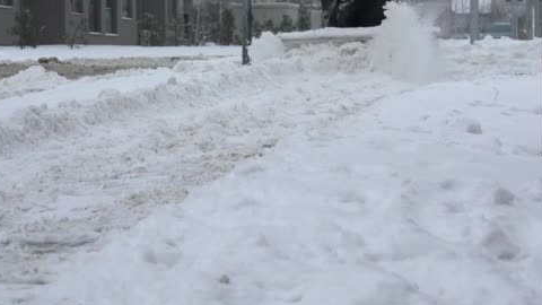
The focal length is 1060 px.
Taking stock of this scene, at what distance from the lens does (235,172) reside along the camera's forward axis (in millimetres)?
6767

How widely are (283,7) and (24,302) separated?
67.7 m

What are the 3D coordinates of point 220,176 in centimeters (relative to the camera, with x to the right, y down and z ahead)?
(-33, 16, 702)

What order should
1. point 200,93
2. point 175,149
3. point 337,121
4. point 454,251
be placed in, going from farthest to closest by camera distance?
point 200,93 → point 337,121 → point 175,149 → point 454,251

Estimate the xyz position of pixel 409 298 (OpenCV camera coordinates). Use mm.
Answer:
(497, 525, 3795)

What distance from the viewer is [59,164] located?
25.6 ft

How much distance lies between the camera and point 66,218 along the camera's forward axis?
5815 millimetres

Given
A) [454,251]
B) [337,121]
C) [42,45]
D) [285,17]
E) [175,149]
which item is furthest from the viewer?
[285,17]

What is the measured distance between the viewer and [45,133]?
30.6 ft

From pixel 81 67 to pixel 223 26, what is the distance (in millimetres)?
34740

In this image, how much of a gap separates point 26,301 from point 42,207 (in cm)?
202

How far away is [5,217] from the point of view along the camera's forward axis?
5869 mm

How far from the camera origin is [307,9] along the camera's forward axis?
221 feet

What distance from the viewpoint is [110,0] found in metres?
49.2

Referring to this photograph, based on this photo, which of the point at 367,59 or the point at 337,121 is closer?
the point at 337,121

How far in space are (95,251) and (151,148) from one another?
372 centimetres

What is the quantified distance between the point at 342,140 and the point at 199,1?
58.2 meters

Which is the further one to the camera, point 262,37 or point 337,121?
point 262,37

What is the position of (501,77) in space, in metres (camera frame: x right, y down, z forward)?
(3.62, -1.18, 16.54)

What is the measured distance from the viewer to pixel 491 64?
1974 cm

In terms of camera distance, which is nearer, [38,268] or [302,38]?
[38,268]

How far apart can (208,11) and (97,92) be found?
165ft

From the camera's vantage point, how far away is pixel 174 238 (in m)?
4.95
